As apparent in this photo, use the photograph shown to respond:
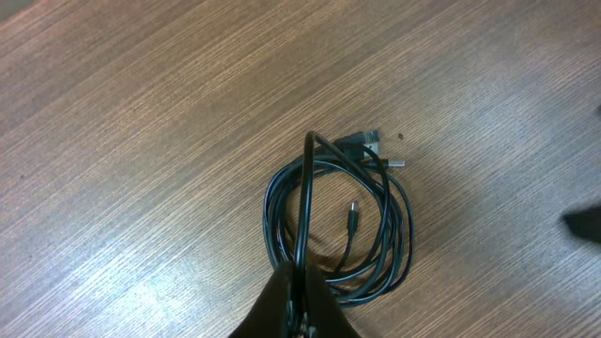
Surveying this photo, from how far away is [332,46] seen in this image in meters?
0.28

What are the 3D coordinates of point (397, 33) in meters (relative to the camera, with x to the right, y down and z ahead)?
(0.089, -0.126, 0.279)

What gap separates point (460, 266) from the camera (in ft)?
0.82

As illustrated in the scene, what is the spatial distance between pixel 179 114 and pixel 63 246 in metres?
0.15

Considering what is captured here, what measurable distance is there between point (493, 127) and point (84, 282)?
0.38 m

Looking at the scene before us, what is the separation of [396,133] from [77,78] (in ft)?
0.97

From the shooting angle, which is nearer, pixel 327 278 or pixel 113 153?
pixel 327 278

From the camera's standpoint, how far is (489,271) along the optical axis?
0.25 meters

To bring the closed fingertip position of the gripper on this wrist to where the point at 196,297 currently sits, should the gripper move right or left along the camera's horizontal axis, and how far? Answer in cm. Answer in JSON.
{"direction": "left", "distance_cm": 8.5}

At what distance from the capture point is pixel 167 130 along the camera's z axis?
270 millimetres

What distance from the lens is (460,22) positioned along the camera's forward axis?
280 mm

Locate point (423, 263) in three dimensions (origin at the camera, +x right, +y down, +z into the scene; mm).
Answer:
(102, 78, 252)

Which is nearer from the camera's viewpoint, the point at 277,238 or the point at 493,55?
the point at 277,238

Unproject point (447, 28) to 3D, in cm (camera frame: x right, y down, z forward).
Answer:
(13.5, -13.1, 27.9)

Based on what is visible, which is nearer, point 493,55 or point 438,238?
point 438,238

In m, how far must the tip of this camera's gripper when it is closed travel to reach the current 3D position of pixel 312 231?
0.16

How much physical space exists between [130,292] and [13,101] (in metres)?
0.20

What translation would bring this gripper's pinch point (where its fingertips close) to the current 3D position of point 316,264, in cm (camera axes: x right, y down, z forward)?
(1.4, 4.5, 15.8)

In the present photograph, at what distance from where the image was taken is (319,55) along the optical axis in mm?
277

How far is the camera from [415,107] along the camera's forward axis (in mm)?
269

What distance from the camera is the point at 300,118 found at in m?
0.27

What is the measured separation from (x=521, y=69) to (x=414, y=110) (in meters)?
0.11

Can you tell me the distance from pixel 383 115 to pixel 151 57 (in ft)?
0.72

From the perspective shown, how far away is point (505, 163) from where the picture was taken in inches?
10.30

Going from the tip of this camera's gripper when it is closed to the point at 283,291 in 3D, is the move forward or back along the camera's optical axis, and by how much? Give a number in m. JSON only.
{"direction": "back", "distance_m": 0.023}
